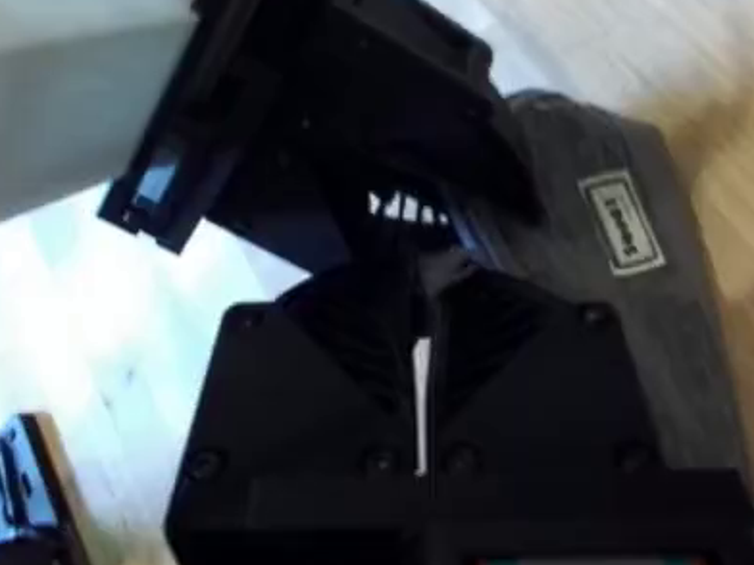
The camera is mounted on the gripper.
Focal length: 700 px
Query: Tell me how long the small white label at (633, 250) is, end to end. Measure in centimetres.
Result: 3.5 cm.
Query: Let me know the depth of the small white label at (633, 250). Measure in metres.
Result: 0.237 m.
